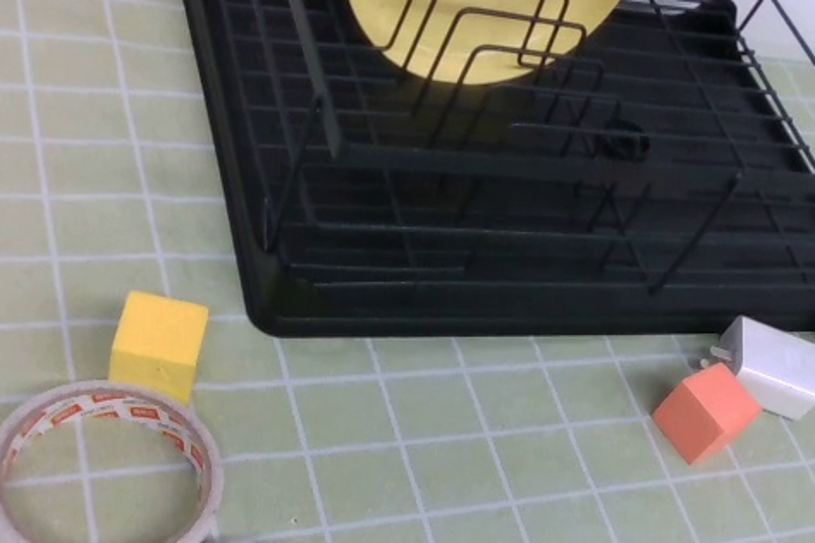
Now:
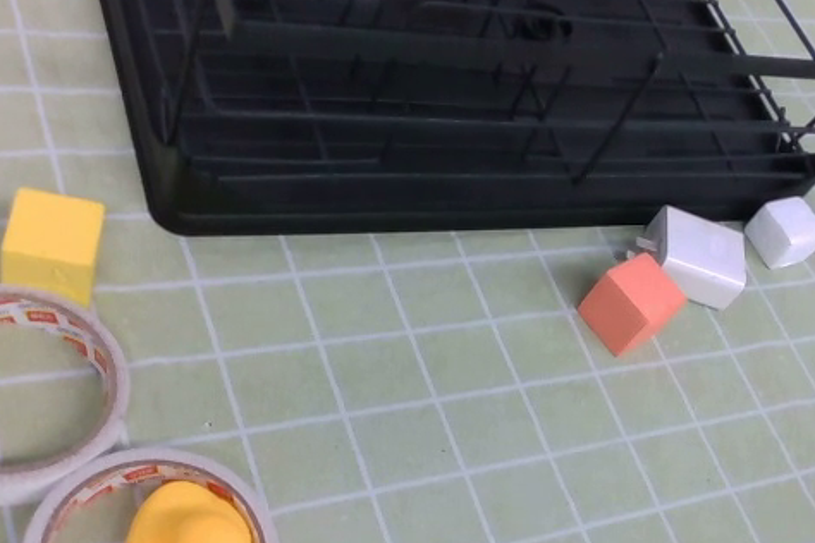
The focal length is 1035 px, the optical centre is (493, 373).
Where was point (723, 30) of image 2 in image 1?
[797, 146]
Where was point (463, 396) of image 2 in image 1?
[538, 499]
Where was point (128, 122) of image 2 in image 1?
[230, 229]
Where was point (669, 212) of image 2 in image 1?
[744, 322]
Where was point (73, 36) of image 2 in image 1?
[182, 147]
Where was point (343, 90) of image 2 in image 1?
[431, 201]
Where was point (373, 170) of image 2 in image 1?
[459, 278]
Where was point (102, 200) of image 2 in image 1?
[206, 303]
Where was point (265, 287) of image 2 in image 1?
[352, 388]
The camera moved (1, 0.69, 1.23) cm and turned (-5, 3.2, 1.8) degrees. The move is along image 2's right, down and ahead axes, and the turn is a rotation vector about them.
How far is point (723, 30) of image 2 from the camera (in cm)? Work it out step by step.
In image 1: (797, 146)
Lens distortion: small
Corrected for the turn = (797, 146) rotated by (5, -3.2, -1.8) degrees = (733, 45)
Disparity in y = 45 - 30 = 15 px
Pixels from centre = 45 - 373 = -328 px
Depth = (focal length * move down - pixels from centre * move ahead) / disparity = (1035 * 0.69 - (-328) * 1.23) / 15 = (714.15 - (-403.44)) / 15 = 1117.59 / 15 = 74.5 cm
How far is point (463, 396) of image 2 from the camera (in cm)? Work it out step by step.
In image 1: (538, 499)
Lens distortion: small
Corrected for the turn = (538, 499) rotated by (5, -3.2, -1.8) degrees = (483, 407)
Disparity in x = 483 - 463 = 20 px
Pixels from centre = 483 - 493 = -10 px
Depth = (focal length * move right - pixels from centre * move ahead) / disparity = (1035 * 1 - (-10) * 1.23) / 20 = (1035 - (-12.3)) / 20 = 1047.3 / 20 = 52.4 cm
